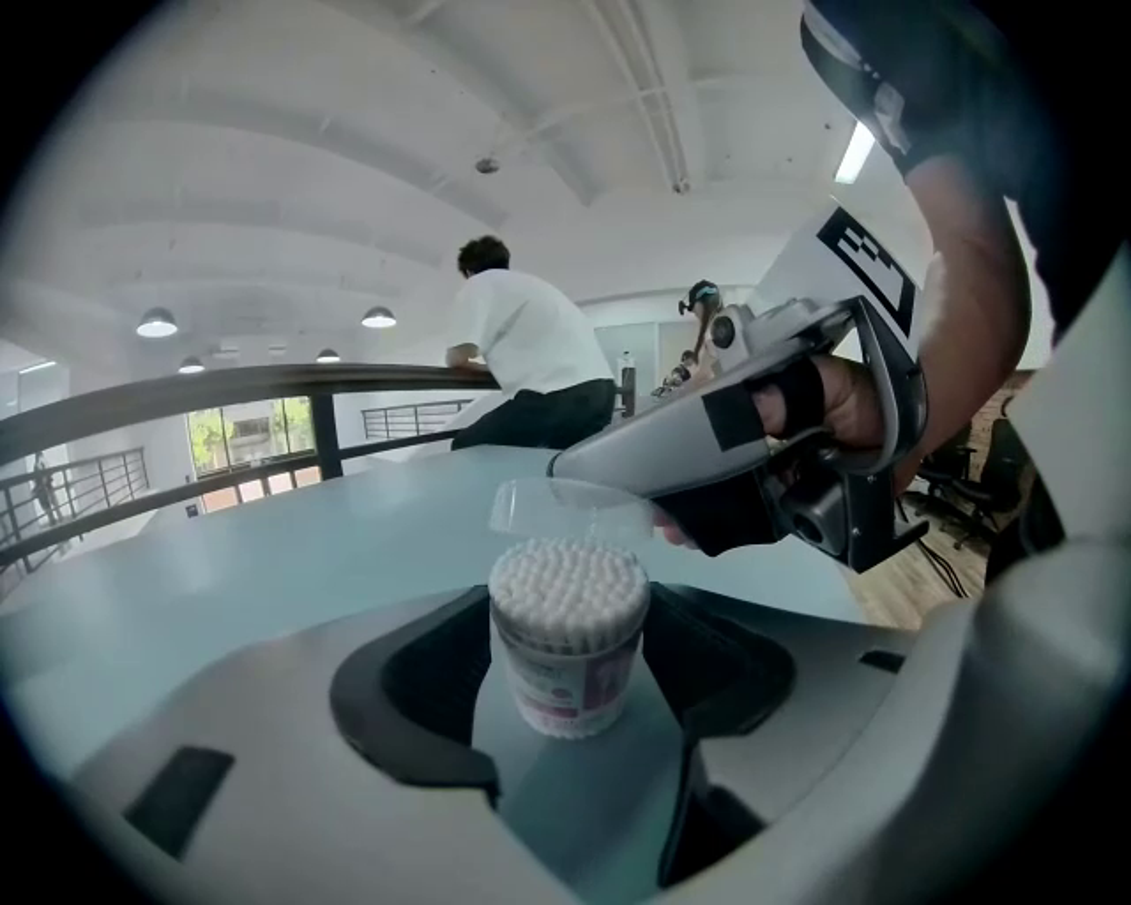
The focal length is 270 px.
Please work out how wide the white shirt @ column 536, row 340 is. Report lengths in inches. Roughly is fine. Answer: That'd be about 15 in.
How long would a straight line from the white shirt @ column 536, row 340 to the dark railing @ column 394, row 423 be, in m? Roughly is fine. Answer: Estimated: 5.72 m.
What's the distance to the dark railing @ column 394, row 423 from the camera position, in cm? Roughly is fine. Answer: About 526 cm from the camera.
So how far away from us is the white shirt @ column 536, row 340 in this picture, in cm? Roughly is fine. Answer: Somewhere near 85 cm.
